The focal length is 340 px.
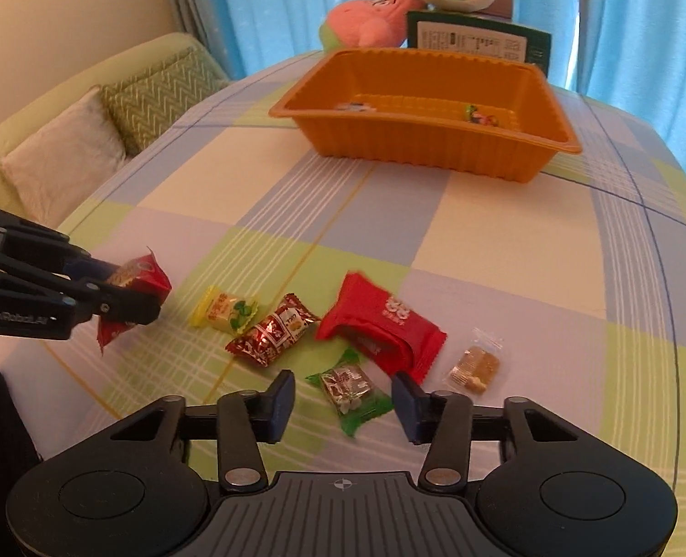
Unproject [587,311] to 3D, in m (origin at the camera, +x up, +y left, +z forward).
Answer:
(-0.020, -0.164, 0.186)

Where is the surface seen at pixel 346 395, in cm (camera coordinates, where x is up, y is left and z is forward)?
(-5.5, -0.2, 15.6)

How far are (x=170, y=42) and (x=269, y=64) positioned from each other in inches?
16.73

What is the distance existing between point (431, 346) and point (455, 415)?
0.324ft

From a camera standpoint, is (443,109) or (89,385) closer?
(89,385)

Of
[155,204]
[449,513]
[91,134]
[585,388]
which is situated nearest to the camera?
[449,513]

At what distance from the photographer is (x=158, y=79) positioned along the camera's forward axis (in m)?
0.884

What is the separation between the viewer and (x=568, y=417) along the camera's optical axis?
0.146m

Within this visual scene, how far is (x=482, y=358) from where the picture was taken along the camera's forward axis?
0.164 meters

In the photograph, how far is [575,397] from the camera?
15.2 centimetres

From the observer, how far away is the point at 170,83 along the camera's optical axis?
35.67 inches

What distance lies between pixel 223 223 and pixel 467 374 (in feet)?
0.726

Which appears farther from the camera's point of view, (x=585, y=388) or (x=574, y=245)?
(x=574, y=245)

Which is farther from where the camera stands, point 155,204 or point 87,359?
point 155,204

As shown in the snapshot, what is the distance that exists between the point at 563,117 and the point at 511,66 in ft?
0.455

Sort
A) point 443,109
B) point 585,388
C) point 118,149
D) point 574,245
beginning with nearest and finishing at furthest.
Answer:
point 585,388, point 574,245, point 443,109, point 118,149

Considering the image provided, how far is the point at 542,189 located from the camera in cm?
27.0

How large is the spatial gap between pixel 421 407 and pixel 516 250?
177mm

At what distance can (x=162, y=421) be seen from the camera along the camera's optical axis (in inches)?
2.76

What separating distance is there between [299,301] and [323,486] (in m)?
0.156

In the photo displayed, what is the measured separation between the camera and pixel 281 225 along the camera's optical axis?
26.3 cm

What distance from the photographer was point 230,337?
200mm

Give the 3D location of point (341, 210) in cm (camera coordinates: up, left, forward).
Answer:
(5.4, 0.1, 26.9)
